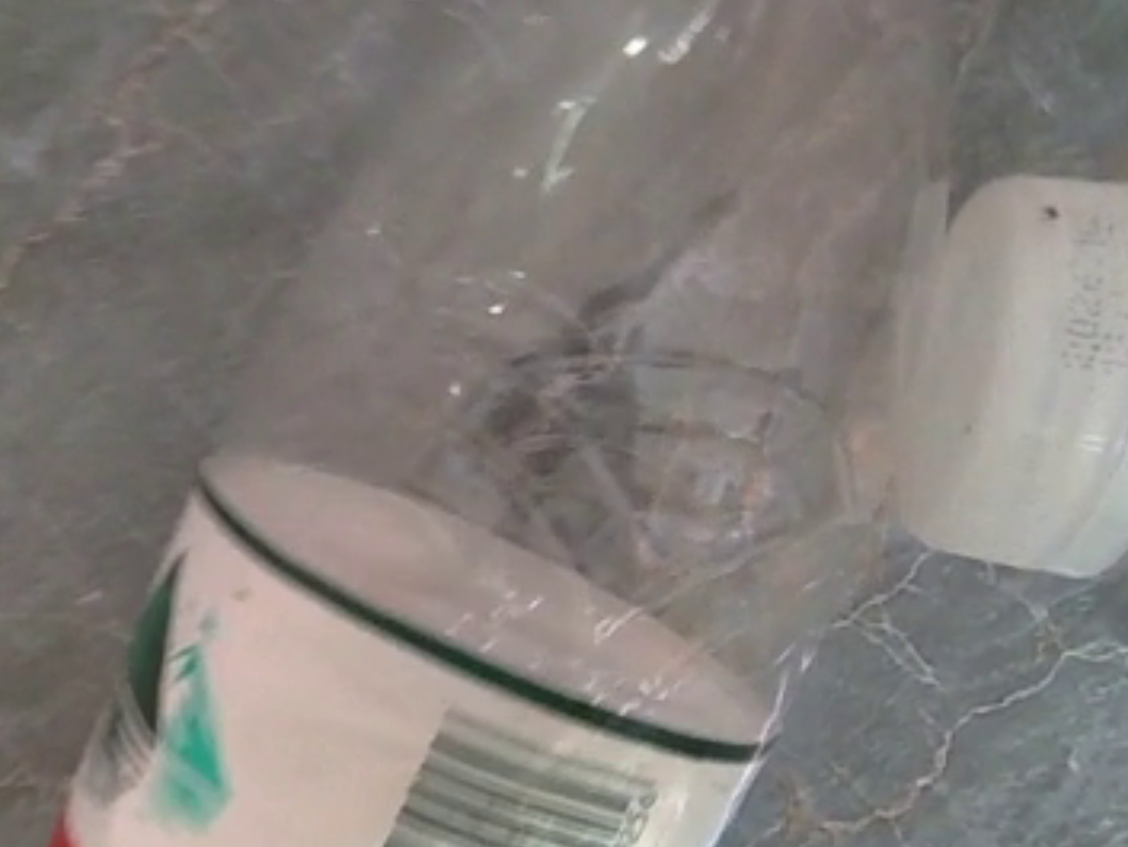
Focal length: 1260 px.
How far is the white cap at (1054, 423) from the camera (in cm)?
12.1
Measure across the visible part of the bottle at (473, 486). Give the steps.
Physical size ≈ 8.2 cm
Edge pixels: (249, 378), (807, 649)
Apparent size = √((807 − 249)² + (649 − 378)²) = 620 px
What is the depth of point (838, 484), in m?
0.159
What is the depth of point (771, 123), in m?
0.156
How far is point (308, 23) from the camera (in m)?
0.164
